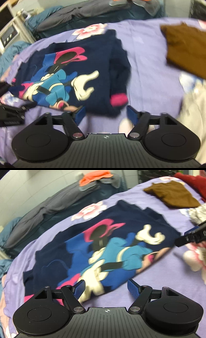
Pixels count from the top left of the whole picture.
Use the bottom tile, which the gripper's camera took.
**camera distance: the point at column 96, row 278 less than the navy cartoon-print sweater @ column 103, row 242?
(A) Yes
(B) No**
(A)

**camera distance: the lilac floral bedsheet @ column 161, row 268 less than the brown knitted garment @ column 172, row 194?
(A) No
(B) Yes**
(B)

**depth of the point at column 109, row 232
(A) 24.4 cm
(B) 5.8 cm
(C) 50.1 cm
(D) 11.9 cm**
(A)

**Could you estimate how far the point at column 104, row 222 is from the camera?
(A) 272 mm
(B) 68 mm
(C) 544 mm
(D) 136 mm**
(A)

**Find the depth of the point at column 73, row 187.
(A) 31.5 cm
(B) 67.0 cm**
(B)

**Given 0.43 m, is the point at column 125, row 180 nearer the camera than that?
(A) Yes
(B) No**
(B)

